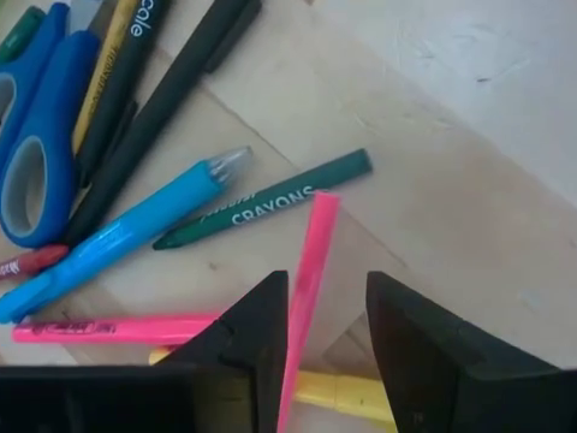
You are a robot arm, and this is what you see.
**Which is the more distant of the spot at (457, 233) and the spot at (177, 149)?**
spot at (177, 149)

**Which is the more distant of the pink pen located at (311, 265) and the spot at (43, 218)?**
spot at (43, 218)

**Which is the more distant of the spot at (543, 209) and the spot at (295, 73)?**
spot at (295, 73)

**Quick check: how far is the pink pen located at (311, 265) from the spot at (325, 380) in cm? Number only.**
4.1

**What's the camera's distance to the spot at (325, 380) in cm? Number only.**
13.0

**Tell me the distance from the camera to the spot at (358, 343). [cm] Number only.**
13.0

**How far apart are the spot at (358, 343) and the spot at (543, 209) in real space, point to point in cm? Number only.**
6.9

